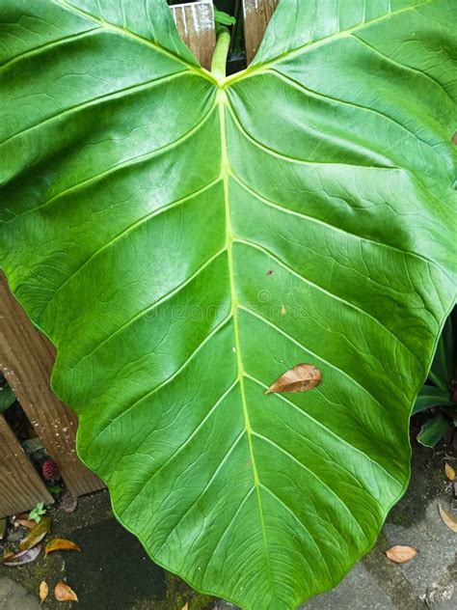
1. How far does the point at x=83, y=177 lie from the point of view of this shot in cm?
100.2
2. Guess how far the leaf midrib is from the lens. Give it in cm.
103.0
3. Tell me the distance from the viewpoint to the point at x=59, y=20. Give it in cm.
94.3
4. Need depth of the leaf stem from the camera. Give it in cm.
109.0
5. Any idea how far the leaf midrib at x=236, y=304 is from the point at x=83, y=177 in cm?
24.0
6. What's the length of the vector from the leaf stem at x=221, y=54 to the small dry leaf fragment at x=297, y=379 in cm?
43.1
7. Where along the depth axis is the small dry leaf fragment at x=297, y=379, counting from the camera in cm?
103.9
